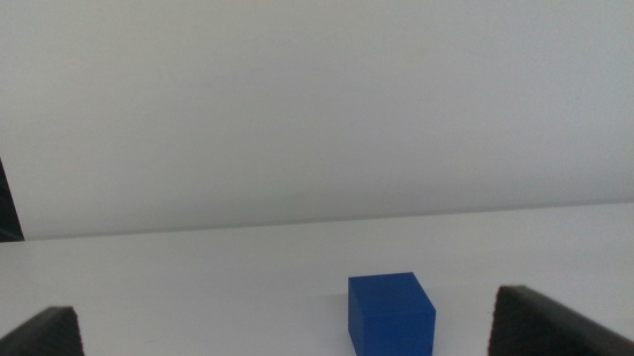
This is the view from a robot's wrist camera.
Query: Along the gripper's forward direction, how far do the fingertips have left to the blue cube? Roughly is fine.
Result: 20 cm.
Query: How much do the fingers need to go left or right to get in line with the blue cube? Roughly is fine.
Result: 8 cm right.
